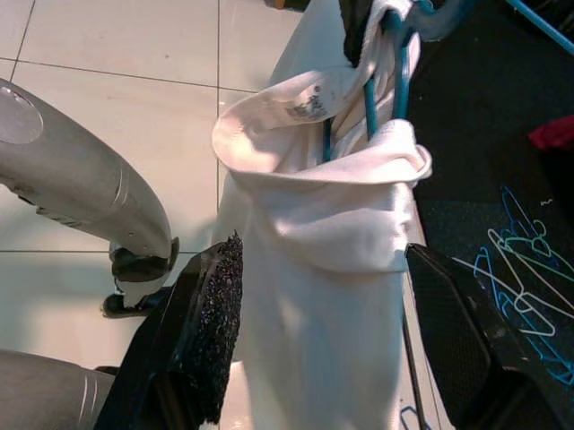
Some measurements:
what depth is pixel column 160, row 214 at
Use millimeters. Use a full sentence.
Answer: Pixel column 160, row 214 sits 476 mm from the camera.
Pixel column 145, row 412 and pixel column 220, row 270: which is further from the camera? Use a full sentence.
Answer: Of pixel column 145, row 412 and pixel column 220, row 270, the more remote from the camera is pixel column 220, row 270.
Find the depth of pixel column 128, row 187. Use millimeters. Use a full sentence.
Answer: Seen from the camera, pixel column 128, row 187 lies at a depth of 399 mm.
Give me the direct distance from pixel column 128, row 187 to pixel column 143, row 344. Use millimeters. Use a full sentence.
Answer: Taking depth into account, pixel column 128, row 187 and pixel column 143, row 344 are 359 mm apart.
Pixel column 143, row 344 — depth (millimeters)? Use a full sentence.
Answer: Seen from the camera, pixel column 143, row 344 lies at a depth of 75 mm.
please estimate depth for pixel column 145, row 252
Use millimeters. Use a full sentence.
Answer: From where the picture was taken, pixel column 145, row 252 is about 498 mm away.
